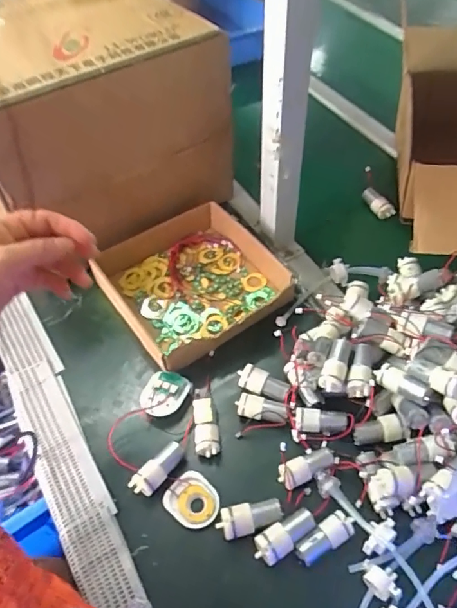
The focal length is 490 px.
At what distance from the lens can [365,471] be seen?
0.519 m

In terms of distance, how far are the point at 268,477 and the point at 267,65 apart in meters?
0.474

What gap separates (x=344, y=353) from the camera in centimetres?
57.5

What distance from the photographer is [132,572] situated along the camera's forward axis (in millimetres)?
501

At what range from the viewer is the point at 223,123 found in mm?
711

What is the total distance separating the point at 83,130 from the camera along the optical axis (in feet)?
2.270

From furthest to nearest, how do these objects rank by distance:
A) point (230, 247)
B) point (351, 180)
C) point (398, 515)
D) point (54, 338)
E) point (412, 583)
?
point (351, 180)
point (230, 247)
point (54, 338)
point (398, 515)
point (412, 583)

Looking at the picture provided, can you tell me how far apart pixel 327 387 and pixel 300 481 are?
0.350 feet

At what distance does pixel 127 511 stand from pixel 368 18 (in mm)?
1350

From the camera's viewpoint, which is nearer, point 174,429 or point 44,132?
point 174,429

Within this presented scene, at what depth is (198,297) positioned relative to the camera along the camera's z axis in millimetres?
707

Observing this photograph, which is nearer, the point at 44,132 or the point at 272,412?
the point at 272,412

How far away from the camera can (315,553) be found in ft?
1.596

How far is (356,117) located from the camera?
100.7 centimetres

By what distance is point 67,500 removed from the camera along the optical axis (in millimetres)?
547

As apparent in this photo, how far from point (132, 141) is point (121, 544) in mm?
515

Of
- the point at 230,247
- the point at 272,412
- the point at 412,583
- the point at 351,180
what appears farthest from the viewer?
the point at 351,180

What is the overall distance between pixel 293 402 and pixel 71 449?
26.5 cm

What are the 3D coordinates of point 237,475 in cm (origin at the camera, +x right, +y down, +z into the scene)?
(1.2, 20.2, 57.7)

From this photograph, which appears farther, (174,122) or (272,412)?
(174,122)

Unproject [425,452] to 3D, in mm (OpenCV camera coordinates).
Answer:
(210, 159, 513)

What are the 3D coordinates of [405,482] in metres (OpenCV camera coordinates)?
(0.179, 0.180, 0.486)

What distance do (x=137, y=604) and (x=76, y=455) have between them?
0.175m
